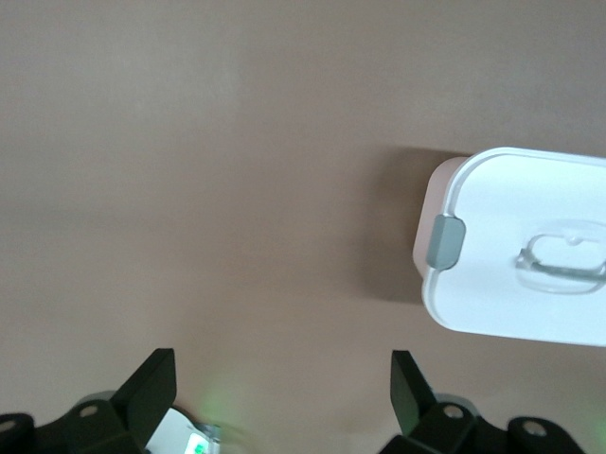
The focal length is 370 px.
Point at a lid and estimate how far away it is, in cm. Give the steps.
Pixel: (516, 254)
Edge pixels: (512, 337), (532, 151)
Span in the image = √((532 - 512)² + (337 - 151)²) = 187 px
Real span ≈ 23.8 cm
Depth = focal length · real span / span in the image = 370 · 23.8 / 187 = 47.1 cm
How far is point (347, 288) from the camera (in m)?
0.62
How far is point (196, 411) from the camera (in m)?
0.69
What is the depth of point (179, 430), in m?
0.66
